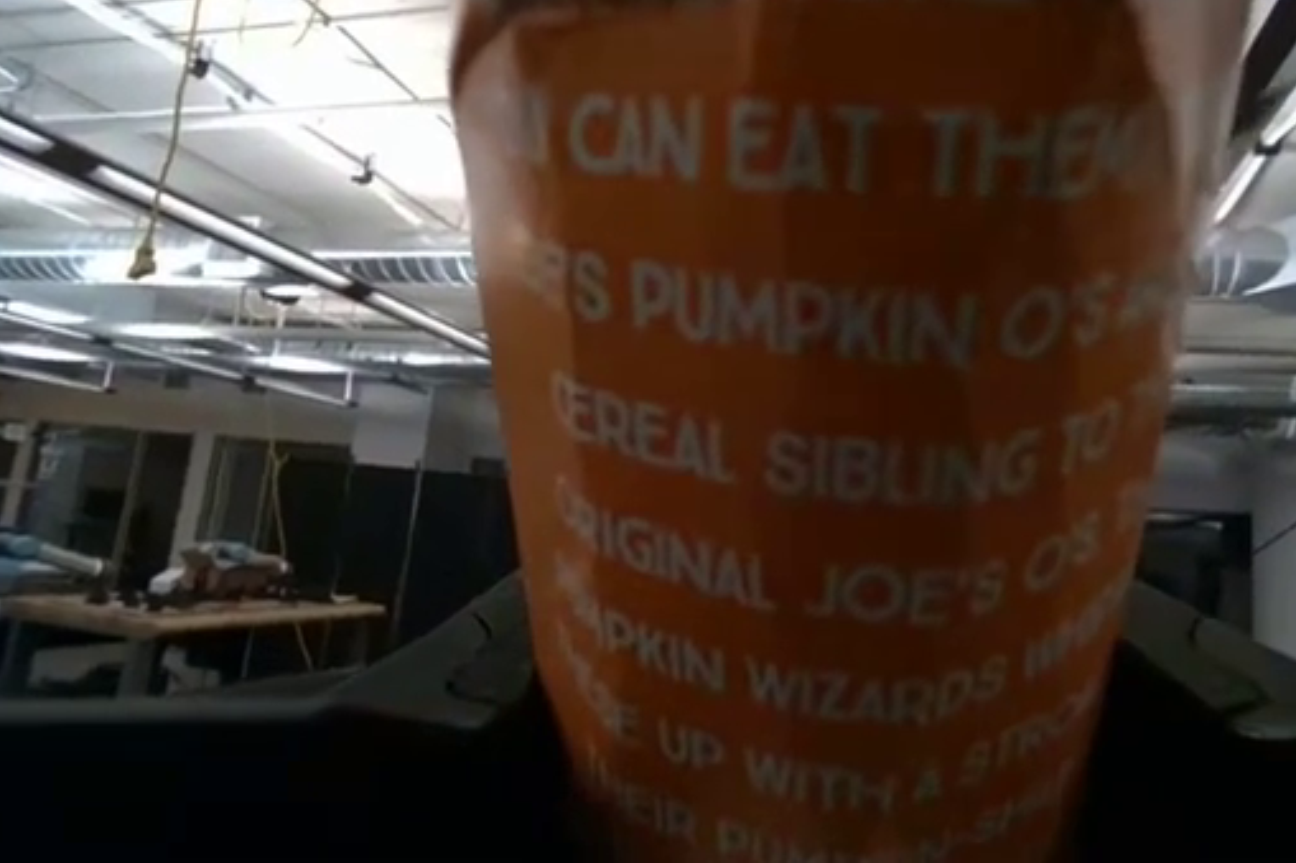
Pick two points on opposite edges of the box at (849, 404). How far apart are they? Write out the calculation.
Physical size ~ 4.8 cm
Edges: (497, 404), (1167, 404)
Size in pixels = 1167 - 497 = 670 px
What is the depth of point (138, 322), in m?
4.528
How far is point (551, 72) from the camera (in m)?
0.049
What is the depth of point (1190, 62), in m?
0.049
